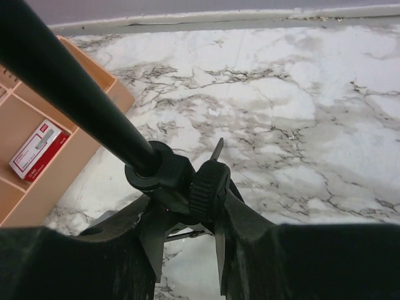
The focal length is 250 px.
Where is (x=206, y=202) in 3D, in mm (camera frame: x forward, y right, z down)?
(95, 2, 20)

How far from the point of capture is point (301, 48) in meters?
0.28

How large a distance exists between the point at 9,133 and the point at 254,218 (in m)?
0.31

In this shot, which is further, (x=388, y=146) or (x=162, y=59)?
(x=162, y=59)

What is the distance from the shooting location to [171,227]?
0.442 feet

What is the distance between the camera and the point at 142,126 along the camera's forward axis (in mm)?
305

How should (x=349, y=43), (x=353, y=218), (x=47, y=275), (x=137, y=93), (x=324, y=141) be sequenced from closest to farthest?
(x=47, y=275) < (x=353, y=218) < (x=324, y=141) < (x=349, y=43) < (x=137, y=93)

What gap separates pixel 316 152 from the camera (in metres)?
0.23

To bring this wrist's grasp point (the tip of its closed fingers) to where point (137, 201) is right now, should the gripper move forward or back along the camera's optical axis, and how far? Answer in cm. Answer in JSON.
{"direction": "back", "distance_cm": 4.4}

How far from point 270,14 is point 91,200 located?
32.7 cm

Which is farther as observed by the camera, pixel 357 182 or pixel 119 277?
pixel 357 182

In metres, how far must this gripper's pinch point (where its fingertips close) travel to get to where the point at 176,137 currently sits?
0.14

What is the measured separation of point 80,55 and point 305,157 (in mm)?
277

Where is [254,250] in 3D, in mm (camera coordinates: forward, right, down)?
(46, 10, 19)

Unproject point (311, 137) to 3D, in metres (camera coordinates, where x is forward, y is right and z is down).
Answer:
(0.238, 0.107, -0.014)

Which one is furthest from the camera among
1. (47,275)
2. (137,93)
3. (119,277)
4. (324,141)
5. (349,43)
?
(137,93)

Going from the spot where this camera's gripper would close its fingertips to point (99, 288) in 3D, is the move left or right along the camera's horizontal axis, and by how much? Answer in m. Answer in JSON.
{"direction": "left", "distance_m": 0.018}

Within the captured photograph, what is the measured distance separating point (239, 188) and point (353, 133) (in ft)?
0.39

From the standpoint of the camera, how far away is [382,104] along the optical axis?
0.756ft

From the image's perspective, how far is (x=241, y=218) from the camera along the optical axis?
84mm

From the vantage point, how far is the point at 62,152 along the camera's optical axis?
27.4 cm

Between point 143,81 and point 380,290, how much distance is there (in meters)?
0.34

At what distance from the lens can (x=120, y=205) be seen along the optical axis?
27.0cm

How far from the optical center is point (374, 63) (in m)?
0.25

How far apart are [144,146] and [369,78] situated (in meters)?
0.26

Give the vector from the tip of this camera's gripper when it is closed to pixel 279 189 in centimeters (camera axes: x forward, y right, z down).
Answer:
(7.9, 7.8, 1.5)
